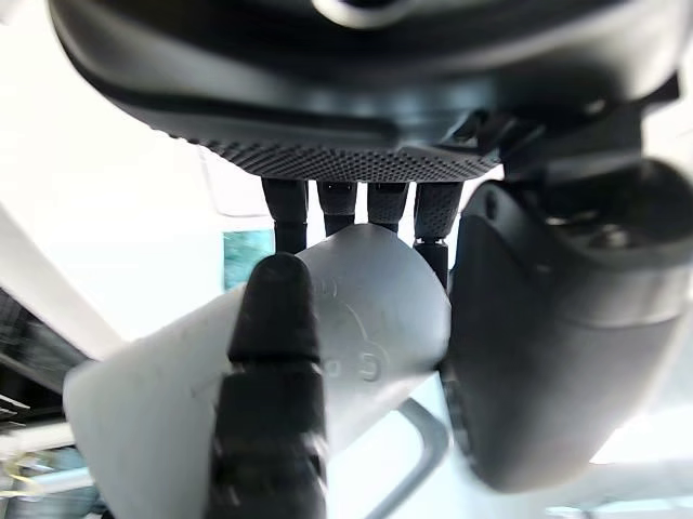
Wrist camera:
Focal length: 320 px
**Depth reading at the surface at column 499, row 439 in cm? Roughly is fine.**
9cm

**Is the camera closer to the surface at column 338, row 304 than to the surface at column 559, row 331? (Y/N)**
N

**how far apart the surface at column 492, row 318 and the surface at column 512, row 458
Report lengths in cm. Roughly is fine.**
4cm

